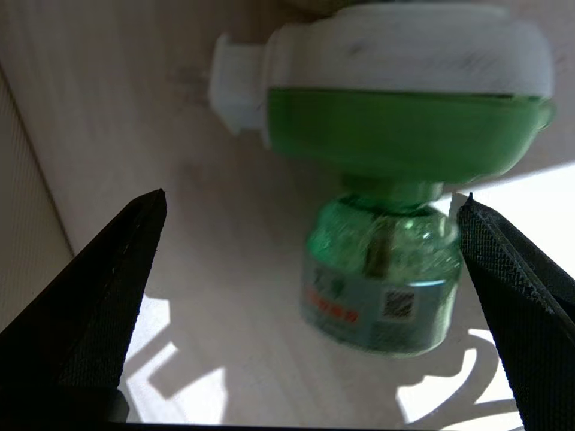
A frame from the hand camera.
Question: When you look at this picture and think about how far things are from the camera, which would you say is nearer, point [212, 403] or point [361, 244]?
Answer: point [361, 244]

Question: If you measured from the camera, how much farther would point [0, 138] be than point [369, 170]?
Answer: around 1.9 inches

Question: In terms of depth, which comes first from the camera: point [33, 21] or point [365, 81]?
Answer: point [365, 81]

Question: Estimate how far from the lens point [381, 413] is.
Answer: around 6.3 inches

